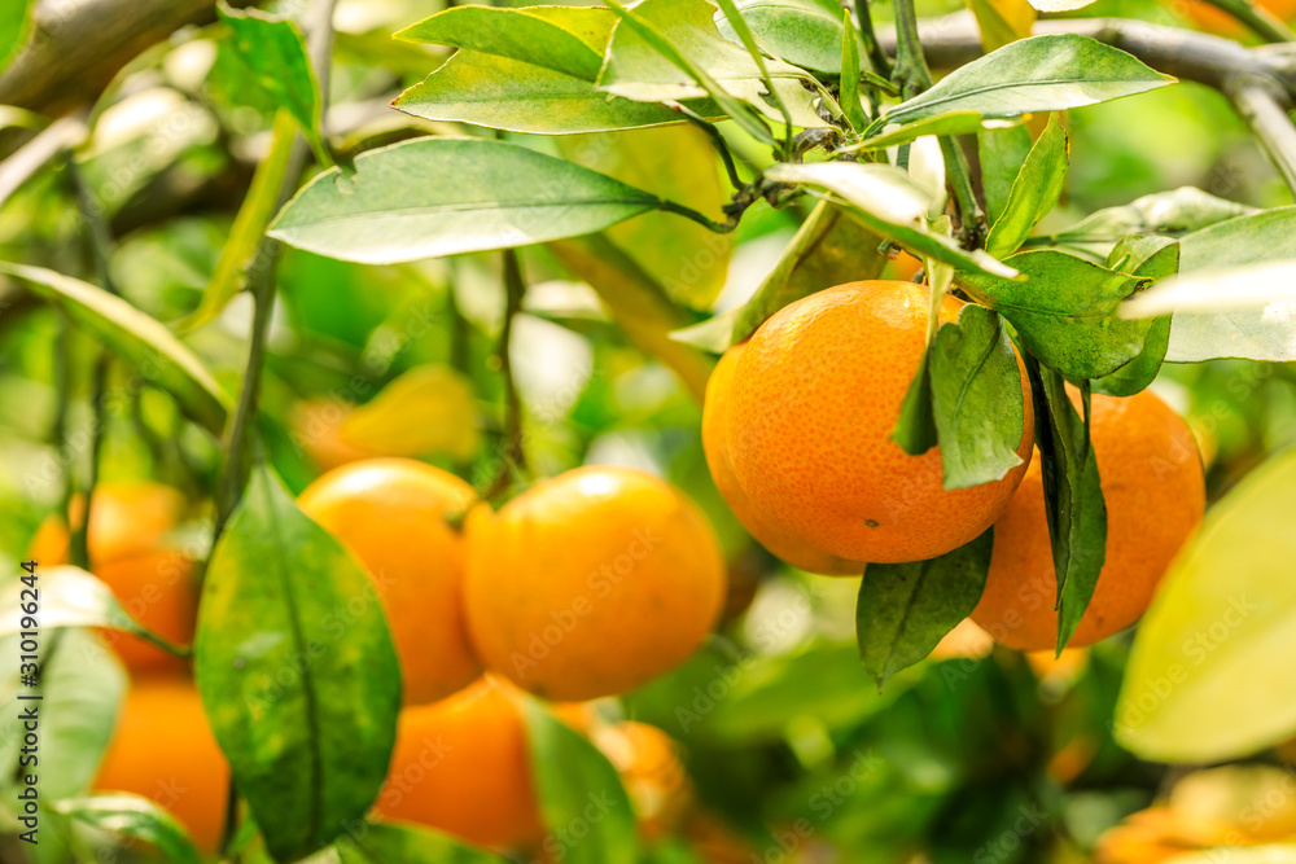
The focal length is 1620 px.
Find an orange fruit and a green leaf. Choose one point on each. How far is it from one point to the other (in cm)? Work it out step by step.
Orange fruit: pixel (850, 426), depth ≈ 30.7 cm
Green leaf: pixel (452, 204), depth ≈ 33.8 cm
Difference across the image ≈ 9.2 cm
Depth difference = 33.8 − 30.7 = 3.1 cm
Distance = √(difference across the image² + depth difference²) = √(9.2² + 3.1²) = 9.7 cm
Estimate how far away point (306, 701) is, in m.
0.393
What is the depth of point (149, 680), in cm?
50.5
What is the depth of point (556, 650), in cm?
43.3
